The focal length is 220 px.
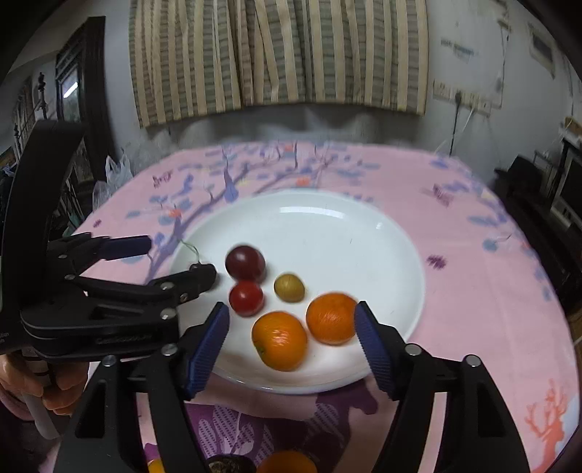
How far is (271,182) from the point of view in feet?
1.290

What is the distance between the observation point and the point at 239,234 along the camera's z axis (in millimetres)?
281

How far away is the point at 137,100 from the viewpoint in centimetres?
81.1

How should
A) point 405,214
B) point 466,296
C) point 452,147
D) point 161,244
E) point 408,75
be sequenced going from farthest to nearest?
point 452,147, point 408,75, point 405,214, point 161,244, point 466,296

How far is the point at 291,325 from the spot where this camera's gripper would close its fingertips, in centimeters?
2.5

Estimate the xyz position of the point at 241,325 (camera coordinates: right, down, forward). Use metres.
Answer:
(-0.046, 0.069, 0.188)

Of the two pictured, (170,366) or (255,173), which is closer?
(170,366)

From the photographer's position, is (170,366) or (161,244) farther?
(161,244)

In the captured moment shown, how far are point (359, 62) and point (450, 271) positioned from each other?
882mm

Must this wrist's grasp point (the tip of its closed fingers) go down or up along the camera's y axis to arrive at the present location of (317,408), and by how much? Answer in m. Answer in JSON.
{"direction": "down", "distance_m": 0.083}

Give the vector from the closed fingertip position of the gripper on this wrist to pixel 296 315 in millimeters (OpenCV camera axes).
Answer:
(2, 24, 66)

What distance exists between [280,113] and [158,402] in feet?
3.538

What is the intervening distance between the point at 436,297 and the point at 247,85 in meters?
0.941

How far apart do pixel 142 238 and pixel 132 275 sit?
102mm

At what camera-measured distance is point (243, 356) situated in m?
0.164

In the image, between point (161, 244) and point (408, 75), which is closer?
point (161, 244)

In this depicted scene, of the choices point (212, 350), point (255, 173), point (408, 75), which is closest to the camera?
point (212, 350)

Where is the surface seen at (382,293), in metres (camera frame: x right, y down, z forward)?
(0.088, 0.045, 0.205)

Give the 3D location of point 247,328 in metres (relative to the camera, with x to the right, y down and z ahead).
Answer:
(-0.040, 0.071, 0.187)

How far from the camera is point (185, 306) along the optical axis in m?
0.190

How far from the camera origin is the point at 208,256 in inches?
9.81

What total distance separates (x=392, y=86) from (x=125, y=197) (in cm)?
94.8

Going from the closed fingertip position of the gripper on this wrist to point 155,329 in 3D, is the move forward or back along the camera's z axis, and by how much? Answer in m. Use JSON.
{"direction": "back", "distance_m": 0.046}

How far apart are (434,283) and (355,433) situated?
0.561 ft

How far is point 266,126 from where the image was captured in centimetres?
95.0

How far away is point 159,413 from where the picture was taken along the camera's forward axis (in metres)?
0.040

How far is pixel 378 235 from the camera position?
0.252 meters
